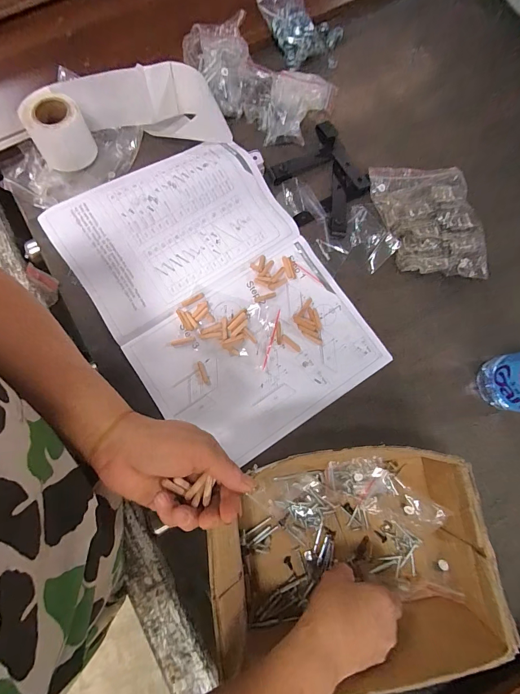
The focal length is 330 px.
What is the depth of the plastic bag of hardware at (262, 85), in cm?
46.7
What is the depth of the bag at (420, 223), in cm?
44.5
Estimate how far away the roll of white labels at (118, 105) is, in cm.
43.5
